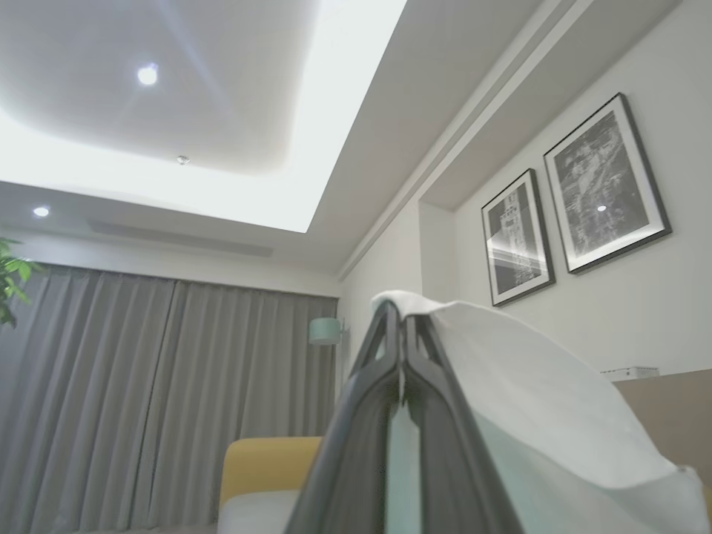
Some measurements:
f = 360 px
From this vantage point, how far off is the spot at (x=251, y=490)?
240.3 centimeters
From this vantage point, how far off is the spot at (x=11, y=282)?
263.6 centimeters
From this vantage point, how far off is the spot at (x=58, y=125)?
246.1 centimeters
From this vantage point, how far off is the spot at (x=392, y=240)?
268.0 centimeters
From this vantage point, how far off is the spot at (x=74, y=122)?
243.1 centimeters
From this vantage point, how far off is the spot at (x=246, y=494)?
239.2 centimeters
